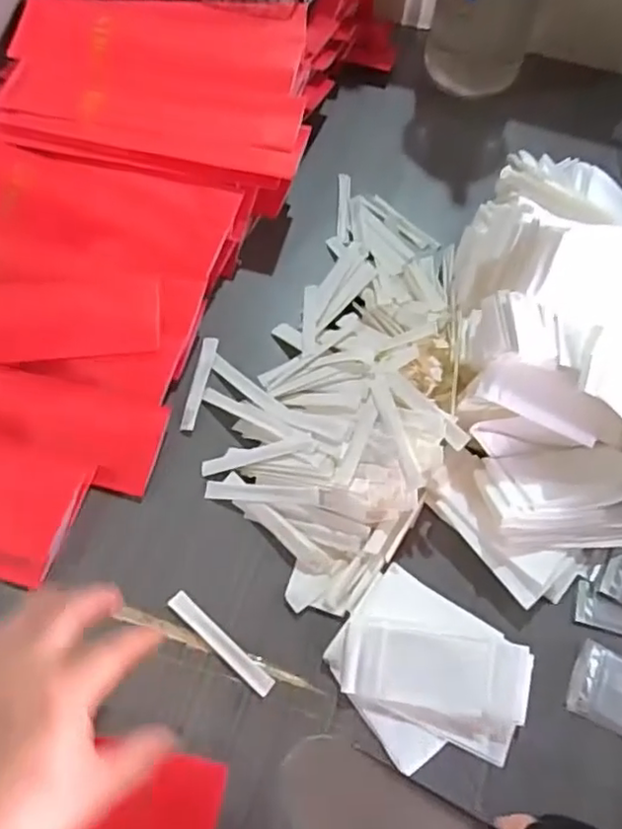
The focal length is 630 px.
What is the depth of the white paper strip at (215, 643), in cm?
43.4
